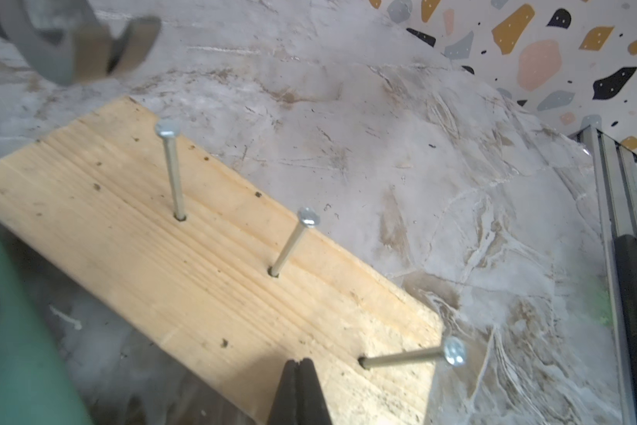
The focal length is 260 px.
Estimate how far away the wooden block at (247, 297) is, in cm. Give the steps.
Actual size ≈ 20.0 cm
Opposite edges: (32, 144), (422, 422)
Size in the image = √((422 − 32)² + (422 − 144)²) = 479 px
Distance = focal length × actual size ÷ size in the image = 260 × 20.0 ÷ 479 = 10.9 cm
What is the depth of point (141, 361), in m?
0.120
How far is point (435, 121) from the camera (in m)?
0.283
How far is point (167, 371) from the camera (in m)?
0.121
